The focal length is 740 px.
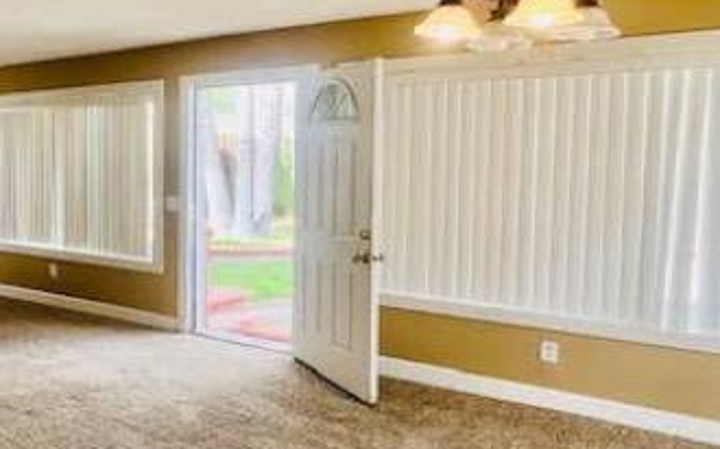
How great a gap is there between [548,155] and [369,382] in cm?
160

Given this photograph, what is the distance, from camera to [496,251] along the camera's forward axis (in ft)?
14.6

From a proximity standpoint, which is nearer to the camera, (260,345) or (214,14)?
(214,14)

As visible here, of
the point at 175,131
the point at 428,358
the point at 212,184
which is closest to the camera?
the point at 428,358

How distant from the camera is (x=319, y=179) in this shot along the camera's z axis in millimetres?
4650

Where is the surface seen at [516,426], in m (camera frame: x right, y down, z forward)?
(0.76, 1.03, 4.03)

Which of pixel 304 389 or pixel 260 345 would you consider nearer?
pixel 304 389

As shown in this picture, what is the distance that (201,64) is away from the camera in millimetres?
5522

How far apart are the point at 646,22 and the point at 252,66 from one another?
8.50 feet

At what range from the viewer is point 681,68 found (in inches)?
154

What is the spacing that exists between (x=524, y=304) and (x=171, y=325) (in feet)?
9.25

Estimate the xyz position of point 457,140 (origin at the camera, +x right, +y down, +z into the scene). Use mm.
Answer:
(537, -510, 4522)

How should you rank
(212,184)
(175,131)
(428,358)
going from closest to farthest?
(428,358), (175,131), (212,184)

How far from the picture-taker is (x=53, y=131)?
6.38 m

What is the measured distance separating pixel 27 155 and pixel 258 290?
295 centimetres

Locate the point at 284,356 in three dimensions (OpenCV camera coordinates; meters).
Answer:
(-0.56, 0.91, 5.14)

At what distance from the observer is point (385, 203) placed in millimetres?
4803

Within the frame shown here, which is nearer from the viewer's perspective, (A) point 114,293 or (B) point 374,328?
(B) point 374,328

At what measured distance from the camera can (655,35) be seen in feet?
12.9

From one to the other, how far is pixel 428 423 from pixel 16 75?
16.8 feet

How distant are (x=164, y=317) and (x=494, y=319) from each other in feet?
8.89

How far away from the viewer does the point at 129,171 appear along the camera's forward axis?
19.5 ft

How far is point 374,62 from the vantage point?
4.22 m
